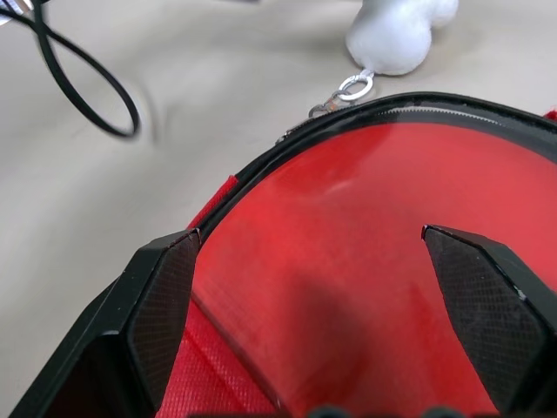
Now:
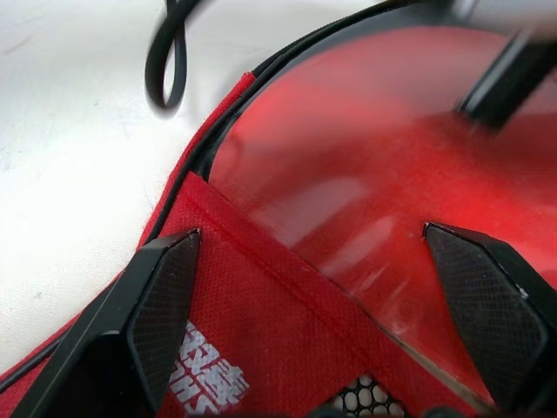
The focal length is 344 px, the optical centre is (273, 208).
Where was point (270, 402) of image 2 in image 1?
out of view
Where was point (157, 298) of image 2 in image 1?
on the gripper
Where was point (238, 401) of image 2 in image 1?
out of view
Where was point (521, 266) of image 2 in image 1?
on the gripper
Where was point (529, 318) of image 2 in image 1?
on the gripper
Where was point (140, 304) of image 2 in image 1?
on the gripper
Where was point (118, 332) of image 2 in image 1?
on the gripper
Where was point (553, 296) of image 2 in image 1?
on the gripper
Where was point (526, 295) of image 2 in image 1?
on the gripper
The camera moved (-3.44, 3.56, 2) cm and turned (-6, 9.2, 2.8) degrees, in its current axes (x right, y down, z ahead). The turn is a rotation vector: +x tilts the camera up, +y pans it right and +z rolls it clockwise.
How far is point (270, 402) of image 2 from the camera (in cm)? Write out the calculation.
Same point in image 1: out of view, so can't triangulate
Estimated depth ≈ 8.1 cm
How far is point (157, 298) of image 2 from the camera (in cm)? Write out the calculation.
Same point in image 1: it moves with the camera, so can't triangulate
Estimated depth ≈ 7.1 cm
